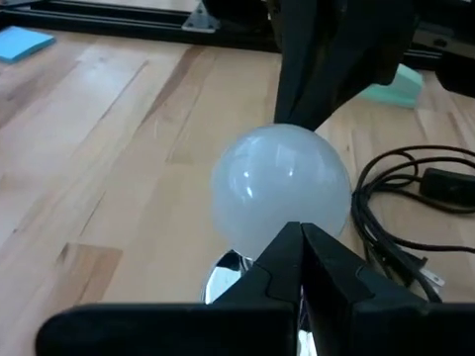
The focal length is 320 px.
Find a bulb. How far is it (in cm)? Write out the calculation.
Location: (280, 179)
Edges: (212, 205), (345, 169)
Size in pixels = √((345 − 212)² + (205 − 169)²) = 138 px
True size ≈ 5.5 cm
Depth = focal length × true size / size in pixels = 320 × 5.5 / 138 = 12.8 cm
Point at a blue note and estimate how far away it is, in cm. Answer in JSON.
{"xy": [16, 43], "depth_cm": 44.2}
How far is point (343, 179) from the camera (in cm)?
12.9
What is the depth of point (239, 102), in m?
0.390
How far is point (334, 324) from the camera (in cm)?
6.8
